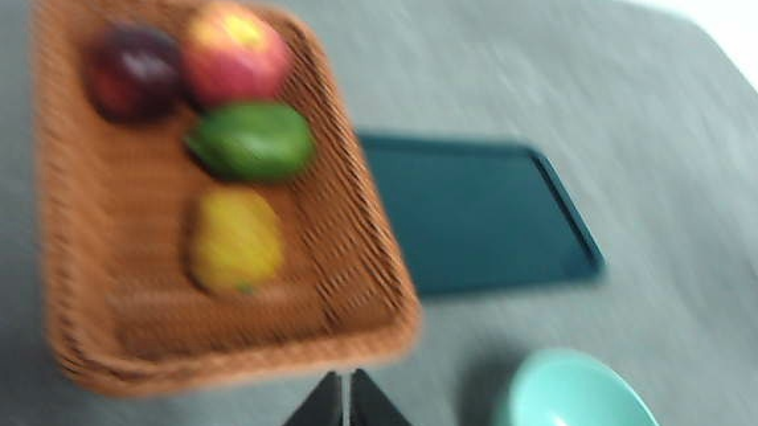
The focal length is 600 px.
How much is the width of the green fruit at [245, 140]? 5.2 cm
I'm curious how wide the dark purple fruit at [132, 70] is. 5.8 cm
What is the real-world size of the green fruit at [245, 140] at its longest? 8.4 cm
